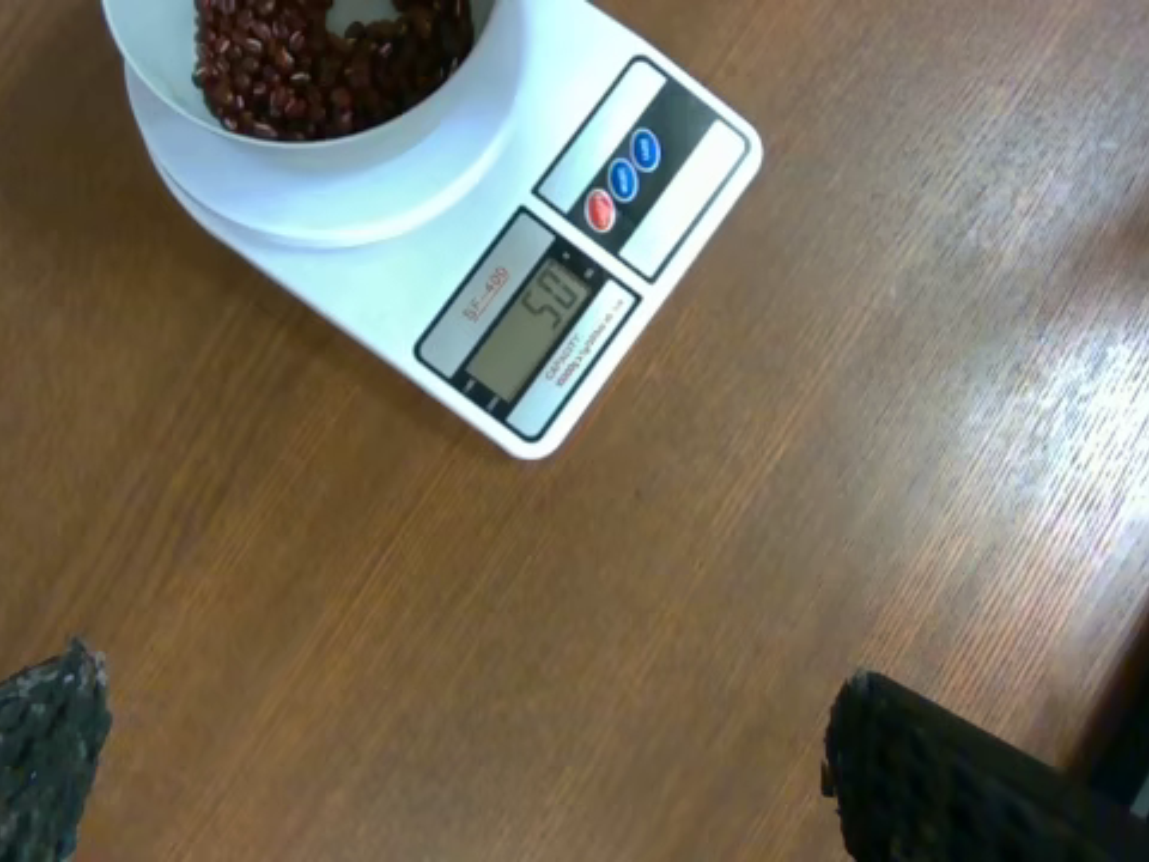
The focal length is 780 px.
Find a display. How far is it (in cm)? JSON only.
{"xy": [551, 302], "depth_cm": 28.3}
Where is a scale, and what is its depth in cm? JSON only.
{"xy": [491, 235], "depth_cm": 28.1}
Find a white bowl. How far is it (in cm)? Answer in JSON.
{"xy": [161, 46], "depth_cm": 24.8}
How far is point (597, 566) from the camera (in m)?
0.290
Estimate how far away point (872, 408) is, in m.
0.296
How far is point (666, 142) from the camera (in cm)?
28.9
